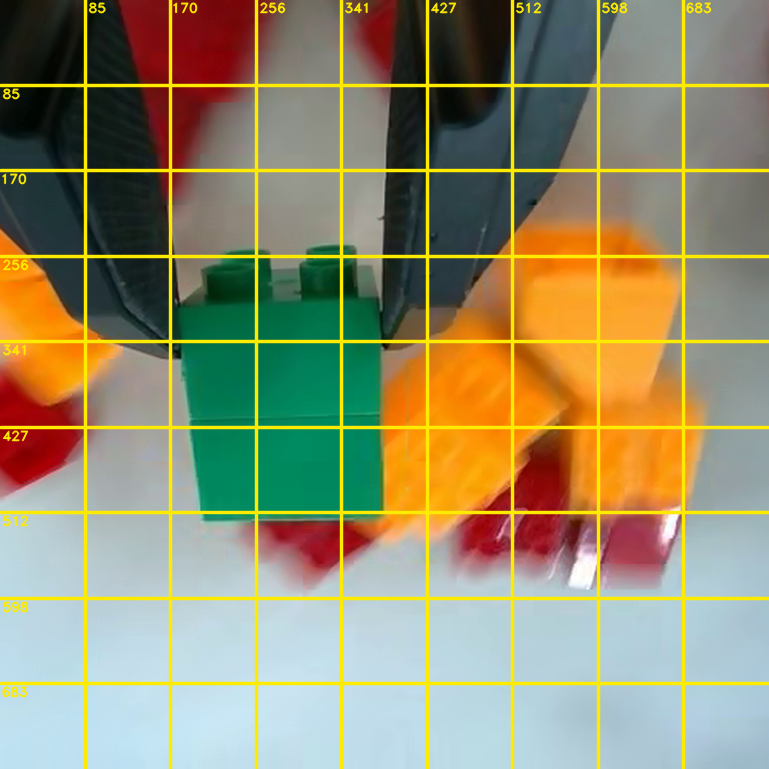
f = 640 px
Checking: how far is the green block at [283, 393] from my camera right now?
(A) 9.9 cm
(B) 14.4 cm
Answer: A
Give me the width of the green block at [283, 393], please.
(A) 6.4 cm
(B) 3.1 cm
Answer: B
